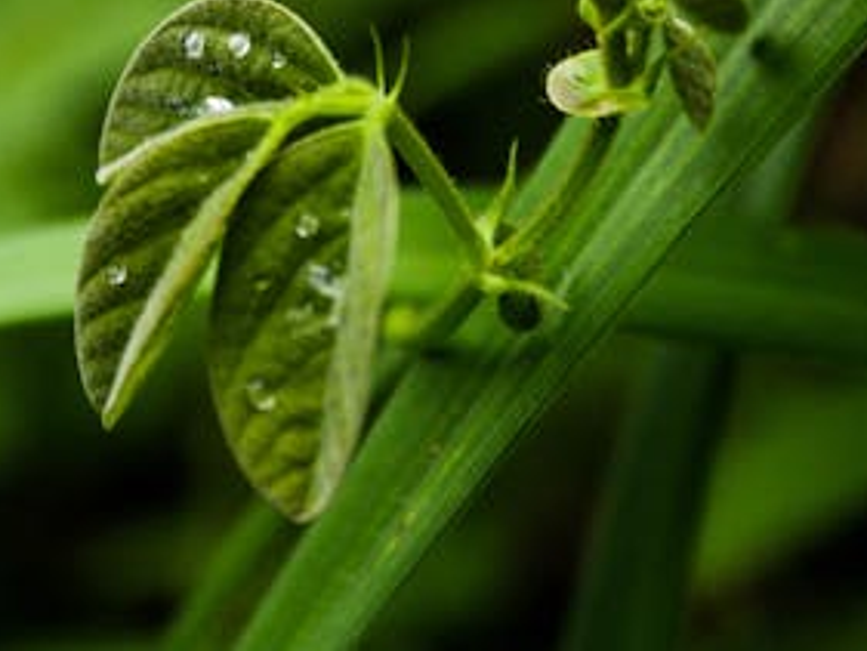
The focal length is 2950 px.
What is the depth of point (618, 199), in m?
0.183
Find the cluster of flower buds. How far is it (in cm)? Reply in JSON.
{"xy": [643, 23], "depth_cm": 17.1}
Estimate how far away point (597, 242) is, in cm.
18.2
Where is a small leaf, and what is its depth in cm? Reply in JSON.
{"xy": [303, 313], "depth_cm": 16.2}
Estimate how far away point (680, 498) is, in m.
0.230
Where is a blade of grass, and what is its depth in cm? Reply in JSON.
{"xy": [593, 257], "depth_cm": 18.2}
